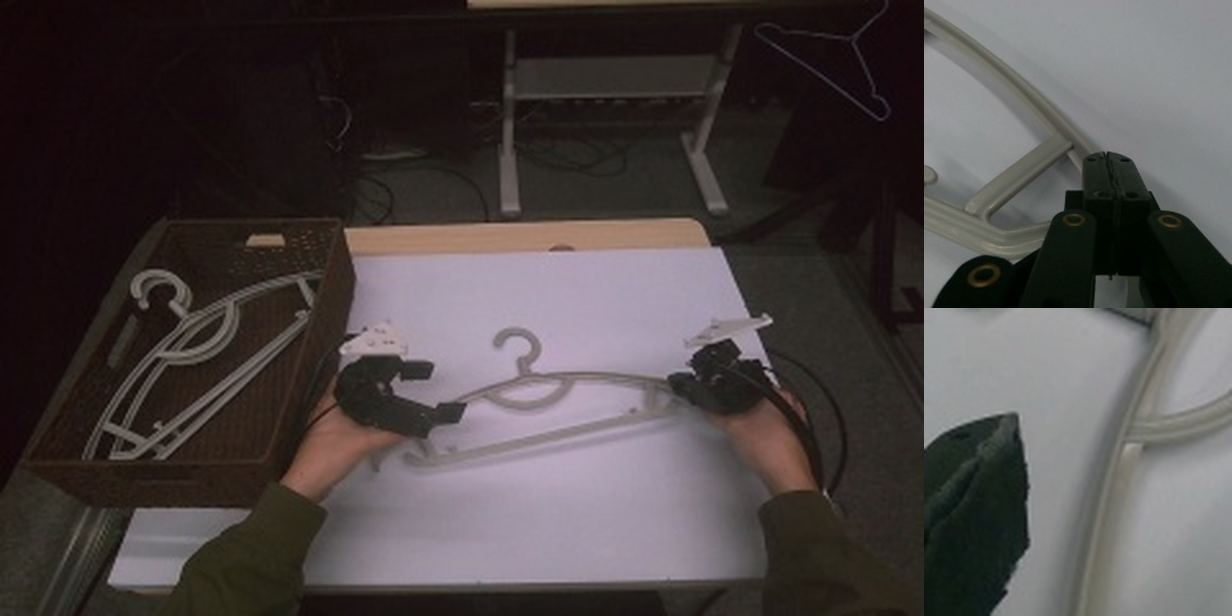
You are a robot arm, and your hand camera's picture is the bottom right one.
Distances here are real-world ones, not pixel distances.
distance from the spot at (977, 502) to the spot at (1115, 395) - 134 mm
front-most of the spot at (1017, 361), the spot at (977, 502) - the spot at (977, 502)
d(the spot at (968, 605), the spot at (1017, 361)) - 147 mm
sensor-to-spot at (1049, 395) distance - 212 mm
the spot at (968, 605) camera distance - 83 mm
distant one of the spot at (1063, 568), the spot at (1115, 395) - the spot at (1115, 395)
